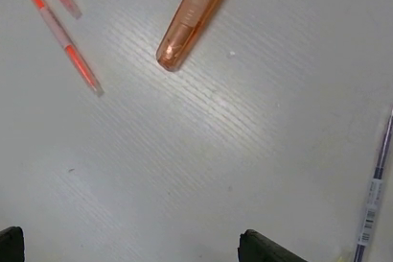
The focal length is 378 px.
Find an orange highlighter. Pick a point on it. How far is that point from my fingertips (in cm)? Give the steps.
Where the fingertips would meet: pixel (129, 236), depth ≈ 14.9 cm
Orange highlighter: pixel (191, 17), depth ≈ 30.2 cm
Ahead = object depth - fingertip depth = 30.2 - 14.9 = 15.3 cm
Right of the fingertips ≈ 4.4 cm
Down from the fingertips ≈ -15.6 cm
Straight-line distance = √(ahead² + right² + down²) = √(15.3² + 4.4² + (-15.6)²) = 22.3 cm
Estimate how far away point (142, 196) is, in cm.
33.6
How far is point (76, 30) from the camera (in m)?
0.35
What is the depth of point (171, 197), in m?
0.33
